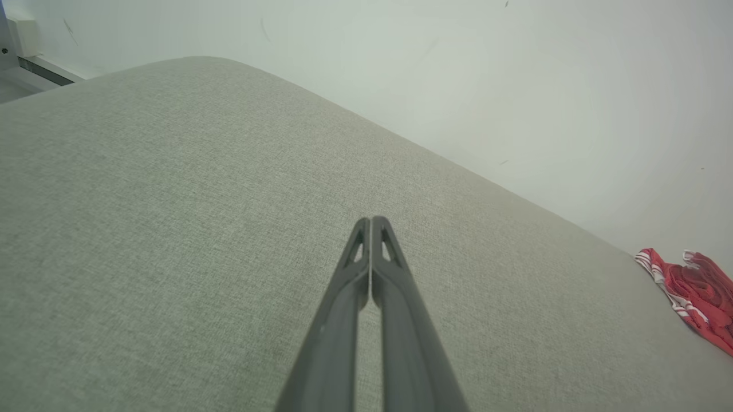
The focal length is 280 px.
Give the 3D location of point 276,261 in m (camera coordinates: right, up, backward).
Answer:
(-0.063, -0.031, -0.196)

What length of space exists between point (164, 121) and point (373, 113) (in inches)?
17.61

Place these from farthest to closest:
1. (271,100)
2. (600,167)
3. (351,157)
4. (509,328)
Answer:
1. (600,167)
2. (271,100)
3. (351,157)
4. (509,328)

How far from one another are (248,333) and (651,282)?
0.65 metres

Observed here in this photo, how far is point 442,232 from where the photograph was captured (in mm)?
285

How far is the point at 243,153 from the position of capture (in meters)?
0.26

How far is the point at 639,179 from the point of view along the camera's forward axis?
2.030ft

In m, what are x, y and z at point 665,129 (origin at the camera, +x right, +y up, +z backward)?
(0.628, 0.184, -0.550)

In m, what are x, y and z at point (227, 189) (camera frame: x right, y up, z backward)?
(-0.111, 0.022, -0.220)

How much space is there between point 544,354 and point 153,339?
11.08 inches

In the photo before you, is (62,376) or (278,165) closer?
(62,376)

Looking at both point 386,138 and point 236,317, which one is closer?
point 236,317

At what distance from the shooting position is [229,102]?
1.048ft

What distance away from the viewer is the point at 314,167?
0.28 metres

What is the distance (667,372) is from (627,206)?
52.2cm

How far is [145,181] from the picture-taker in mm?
198

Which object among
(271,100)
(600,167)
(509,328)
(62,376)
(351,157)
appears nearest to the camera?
(62,376)

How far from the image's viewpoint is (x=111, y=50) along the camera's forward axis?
24.43 inches

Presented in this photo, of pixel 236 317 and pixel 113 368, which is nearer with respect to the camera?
pixel 113 368

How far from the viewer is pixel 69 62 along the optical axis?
64.8 centimetres

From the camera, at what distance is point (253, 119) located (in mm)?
308

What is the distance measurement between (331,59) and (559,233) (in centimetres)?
53.5

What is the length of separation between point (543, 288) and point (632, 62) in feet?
1.73
